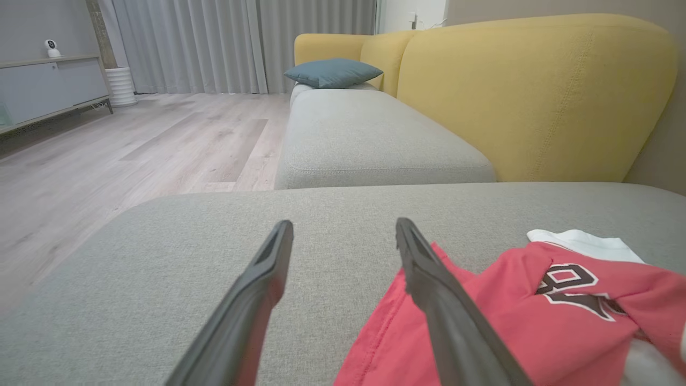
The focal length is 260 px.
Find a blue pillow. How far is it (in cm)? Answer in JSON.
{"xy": [332, 73], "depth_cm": 155.8}
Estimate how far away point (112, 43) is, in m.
2.711
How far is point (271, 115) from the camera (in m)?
2.422
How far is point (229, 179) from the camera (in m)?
1.279
